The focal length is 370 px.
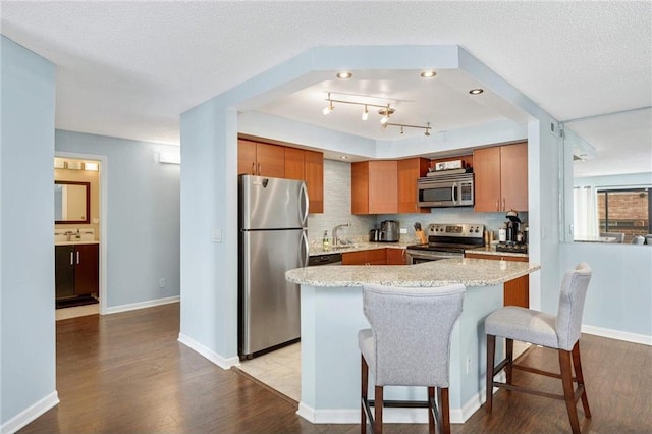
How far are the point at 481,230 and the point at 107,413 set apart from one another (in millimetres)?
4427

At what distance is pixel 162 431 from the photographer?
7.18 ft

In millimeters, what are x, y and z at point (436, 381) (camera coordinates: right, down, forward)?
(520, 773, 1727)

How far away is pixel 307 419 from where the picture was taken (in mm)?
2283

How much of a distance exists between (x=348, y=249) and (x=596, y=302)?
279 centimetres

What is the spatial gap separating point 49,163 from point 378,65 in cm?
230

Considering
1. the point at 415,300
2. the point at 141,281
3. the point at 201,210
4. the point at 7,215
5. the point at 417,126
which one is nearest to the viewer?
the point at 415,300

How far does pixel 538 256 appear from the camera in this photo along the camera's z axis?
363cm

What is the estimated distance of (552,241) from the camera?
396cm

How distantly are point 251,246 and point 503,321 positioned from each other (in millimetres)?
2088

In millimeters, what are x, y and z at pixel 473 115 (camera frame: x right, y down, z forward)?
(1573, -1083, 3926)

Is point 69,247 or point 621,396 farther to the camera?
point 69,247

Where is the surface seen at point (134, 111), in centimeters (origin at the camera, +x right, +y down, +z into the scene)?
(-195, -108, 375)

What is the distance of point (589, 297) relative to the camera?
4.03 meters

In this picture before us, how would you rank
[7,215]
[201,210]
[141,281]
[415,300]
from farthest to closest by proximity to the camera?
[141,281] → [201,210] → [7,215] → [415,300]

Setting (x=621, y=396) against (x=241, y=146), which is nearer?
(x=621, y=396)

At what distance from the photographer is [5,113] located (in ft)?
7.20

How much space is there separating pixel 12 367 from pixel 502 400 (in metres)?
3.14

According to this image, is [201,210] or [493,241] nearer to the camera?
[201,210]

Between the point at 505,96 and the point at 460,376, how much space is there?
210 cm

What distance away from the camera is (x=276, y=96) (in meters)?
2.79

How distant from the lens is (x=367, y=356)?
189 cm

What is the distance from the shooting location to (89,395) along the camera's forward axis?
2623mm
